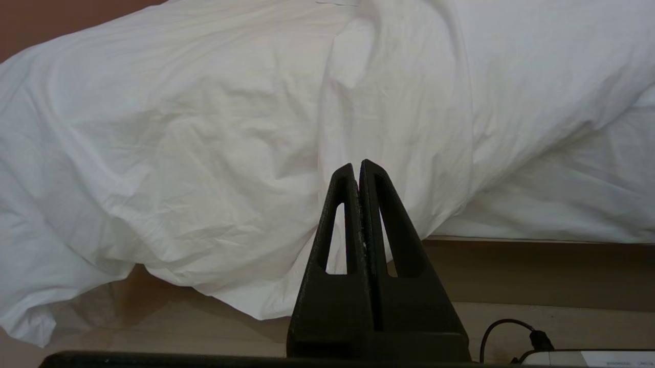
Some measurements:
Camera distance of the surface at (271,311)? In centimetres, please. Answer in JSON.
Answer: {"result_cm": 56.5}
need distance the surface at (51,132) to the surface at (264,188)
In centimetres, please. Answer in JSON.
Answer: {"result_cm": 33.9}
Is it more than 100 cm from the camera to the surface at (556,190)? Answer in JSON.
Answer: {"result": false}
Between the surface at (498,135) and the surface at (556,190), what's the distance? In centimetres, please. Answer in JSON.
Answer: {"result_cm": 15.3}
